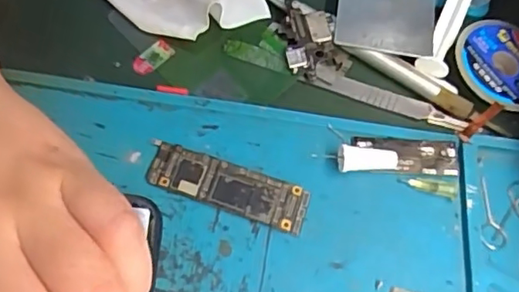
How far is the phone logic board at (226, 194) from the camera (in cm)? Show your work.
Edge pixels: (151, 160), (305, 213)
True size ~ 6.5 cm
Size in the image = sqrt((305 - 151)**2 + (213 - 160)**2) = 163 px
Focal length ~ 570 px
Distance from the camera = focal length * true size / size in the image = 570 * 6.5 / 163 = 22.7 cm
